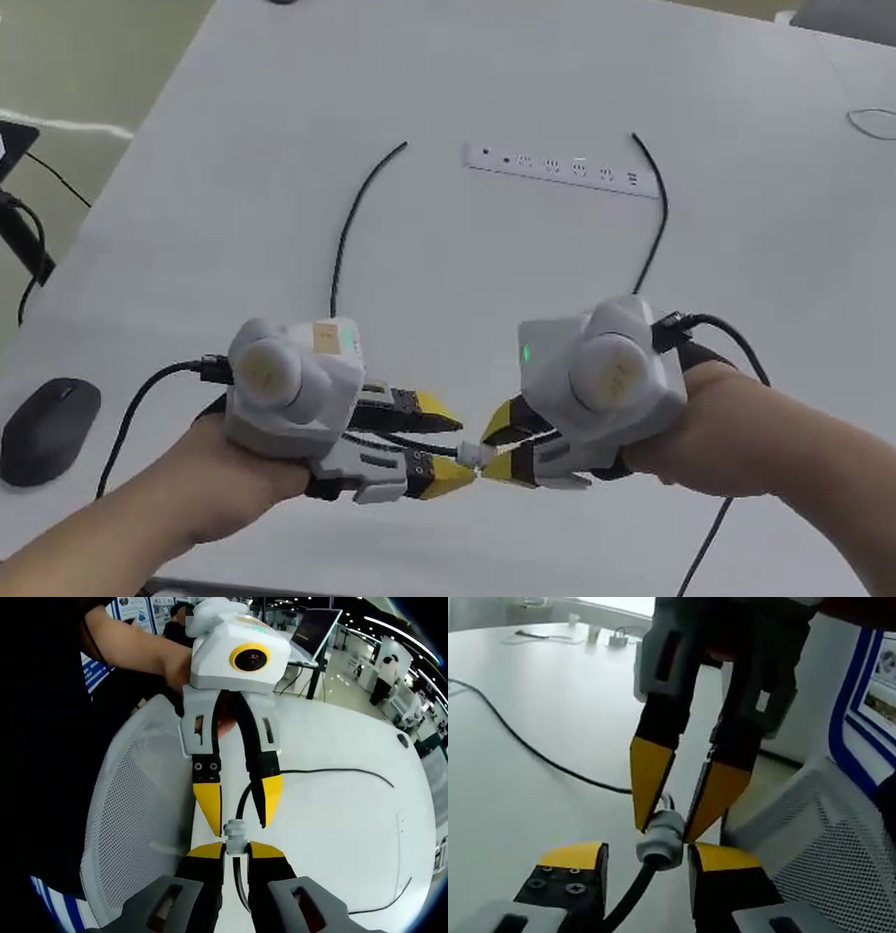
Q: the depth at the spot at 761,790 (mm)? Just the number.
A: 2092
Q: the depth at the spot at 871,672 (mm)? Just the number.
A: 1524
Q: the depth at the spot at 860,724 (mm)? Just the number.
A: 1633
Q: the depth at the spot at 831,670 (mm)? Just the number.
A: 2045
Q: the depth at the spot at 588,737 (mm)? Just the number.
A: 470
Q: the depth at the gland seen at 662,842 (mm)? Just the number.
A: 130
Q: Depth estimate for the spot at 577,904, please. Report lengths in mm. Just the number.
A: 69
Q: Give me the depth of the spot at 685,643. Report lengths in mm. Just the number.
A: 127
